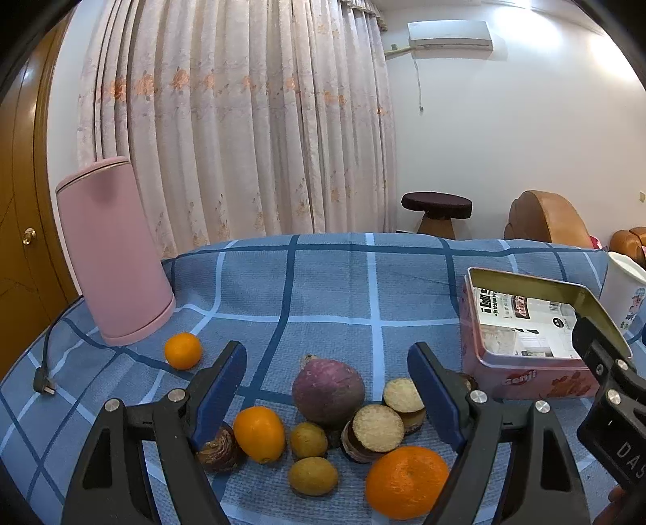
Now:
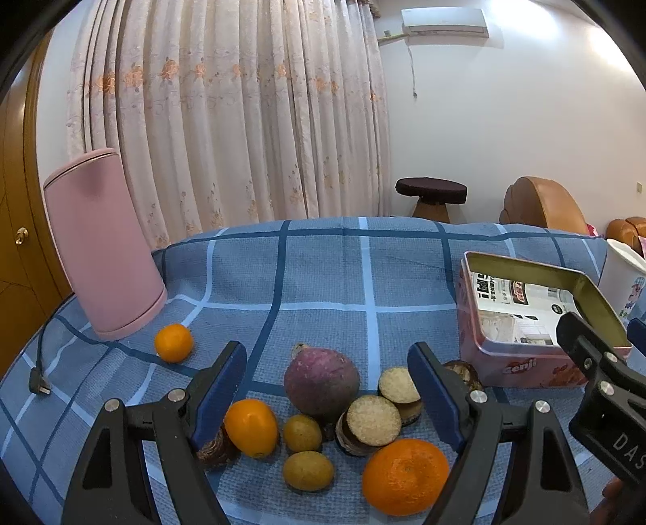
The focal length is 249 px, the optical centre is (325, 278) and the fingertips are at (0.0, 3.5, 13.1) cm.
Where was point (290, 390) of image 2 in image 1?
[297, 399]
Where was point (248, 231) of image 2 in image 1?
[257, 244]
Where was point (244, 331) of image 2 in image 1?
[251, 342]
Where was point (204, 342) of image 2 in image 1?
[212, 351]
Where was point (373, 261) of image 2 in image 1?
[379, 277]
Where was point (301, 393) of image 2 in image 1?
[309, 402]
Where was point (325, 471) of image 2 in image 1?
[330, 476]
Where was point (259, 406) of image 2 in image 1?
[266, 413]
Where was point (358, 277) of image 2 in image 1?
[364, 292]
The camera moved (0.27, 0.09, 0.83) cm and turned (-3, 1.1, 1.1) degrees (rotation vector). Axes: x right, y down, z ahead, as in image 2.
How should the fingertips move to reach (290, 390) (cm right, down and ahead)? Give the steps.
In image 1: (297, 399)
Lens distortion: small
Corrected for the turn = (297, 399) rotated by (3, -1.1, -1.1) degrees = (295, 384)
Parallax in y = 384 − 390 = -6 px, too small to triangulate
Depth ≈ 14.4 cm
Right of the camera ≈ -2.2 cm
Down from the camera ≈ 7.1 cm
Offset = (right, down, depth) − fingertips = (-2.2, 7.1, 14.4) − (0.0, 3.5, 13.1) = (-2.2, 3.6, 1.3) cm
If I closed now, would that point be between the fingertips? no
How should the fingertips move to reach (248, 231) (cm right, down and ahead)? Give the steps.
In image 1: (257, 244)
Lens distortion: small
Corrected for the turn = (257, 244) rotated by (3, -1.1, -1.1) degrees = (250, 232)
Parallax in x = 250 − 248 = 2 px, too small to triangulate
Depth ≈ 33.4 cm
Right of the camera ≈ -10.9 cm
Down from the camera ≈ -6.7 cm
Offset = (right, down, depth) − fingertips = (-10.9, -6.7, 33.4) − (0.0, 3.5, 13.1) = (-10.9, -10.2, 20.3) cm
If I closed now, would that point be between the fingertips? no
